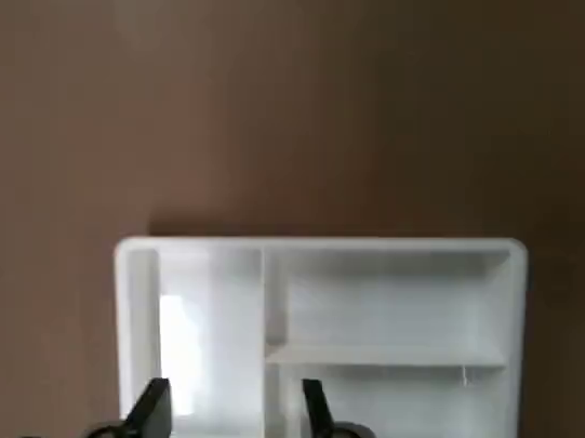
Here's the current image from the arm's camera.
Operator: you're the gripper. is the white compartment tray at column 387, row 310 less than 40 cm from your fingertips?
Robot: yes
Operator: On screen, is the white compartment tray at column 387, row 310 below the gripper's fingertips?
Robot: no
